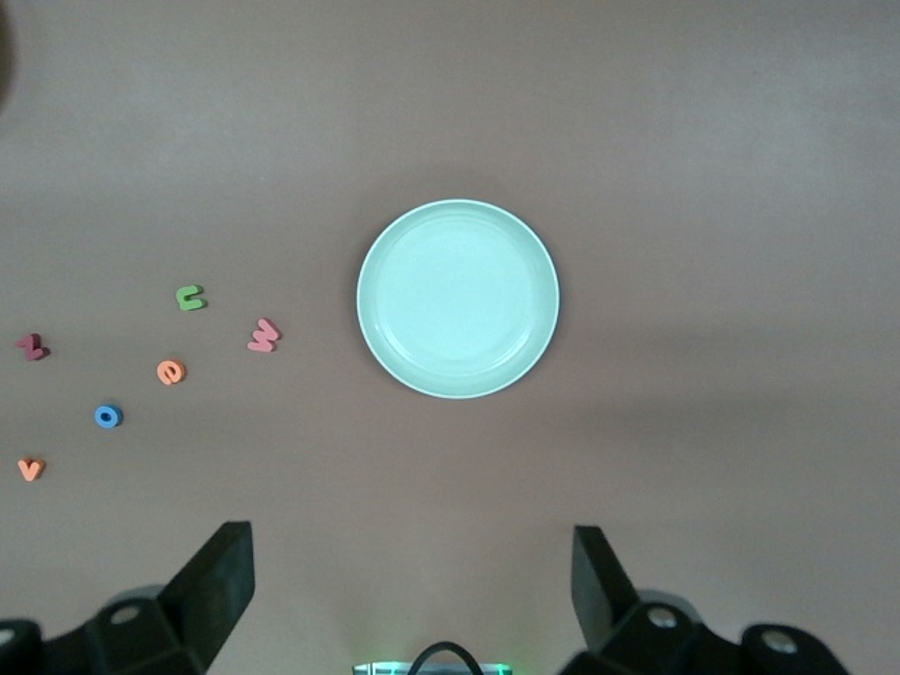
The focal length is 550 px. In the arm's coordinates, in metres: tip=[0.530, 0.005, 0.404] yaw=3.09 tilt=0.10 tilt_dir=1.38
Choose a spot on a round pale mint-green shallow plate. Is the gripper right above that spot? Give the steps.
Round pale mint-green shallow plate: pixel (457, 291)
Going straight down, the gripper lands at: (443, 314)
Offset right in the picture ≈ 0.014 m
Offset up in the picture ≈ 0.023 m
Picture right, in the arm's axes = (cos(yaw), sin(yaw)) = (cos(3.09), sin(3.09)) = (-0.999, 0.052)
Picture up, in the arm's axes = (-sin(yaw), cos(yaw)) = (-0.052, -0.999)
Move = offset right × picture right + offset up × picture up = 0.014 × (-0.999, 0.052) + 0.023 × (-0.052, -0.999) = (-0.015, -0.022) m
New position = tip + move = (0.530, 0.005) + (-0.015, -0.022) = (0.515, -0.017) m
Distance to move = √((-0.015)² + (-0.022)²) = 0.027 m
Lined up (within 0.02 m)? 0.027 ≥ 0.02, so no
